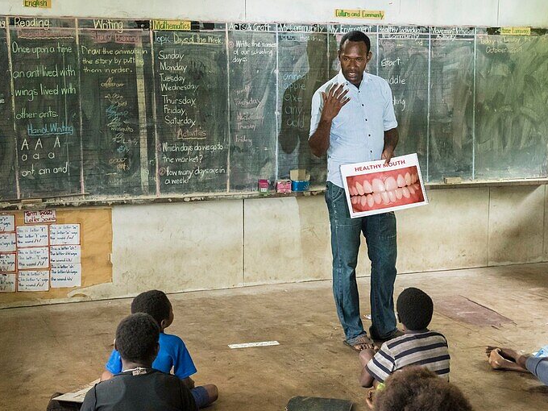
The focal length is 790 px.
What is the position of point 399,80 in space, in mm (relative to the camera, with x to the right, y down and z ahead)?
(1018, -1012, 6409)

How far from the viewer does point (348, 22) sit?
6250 millimetres

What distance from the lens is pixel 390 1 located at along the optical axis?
6365 mm

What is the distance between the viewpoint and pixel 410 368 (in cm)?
204

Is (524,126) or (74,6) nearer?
(74,6)

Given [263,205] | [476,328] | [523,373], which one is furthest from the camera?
[263,205]

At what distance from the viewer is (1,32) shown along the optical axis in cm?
535

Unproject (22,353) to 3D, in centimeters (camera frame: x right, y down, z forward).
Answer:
(-149, 87, 465)

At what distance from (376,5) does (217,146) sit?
5.70 feet

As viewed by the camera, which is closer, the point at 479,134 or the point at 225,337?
the point at 225,337

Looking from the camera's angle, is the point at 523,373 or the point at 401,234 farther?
the point at 401,234

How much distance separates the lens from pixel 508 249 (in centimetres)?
704

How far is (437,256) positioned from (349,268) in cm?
223

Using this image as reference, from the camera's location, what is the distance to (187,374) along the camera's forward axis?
3457 mm

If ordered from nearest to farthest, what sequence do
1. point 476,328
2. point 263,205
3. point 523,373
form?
point 523,373 → point 476,328 → point 263,205

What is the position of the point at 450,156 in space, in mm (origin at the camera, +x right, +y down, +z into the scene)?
(1493, -412, 6662)

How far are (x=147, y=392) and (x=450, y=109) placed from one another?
184 inches

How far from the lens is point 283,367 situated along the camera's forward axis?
4.46 meters

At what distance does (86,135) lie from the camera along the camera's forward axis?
5.63 metres

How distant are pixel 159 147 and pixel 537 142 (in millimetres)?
3363

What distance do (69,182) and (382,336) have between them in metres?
2.45

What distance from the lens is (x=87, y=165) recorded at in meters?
5.65

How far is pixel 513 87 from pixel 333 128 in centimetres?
266
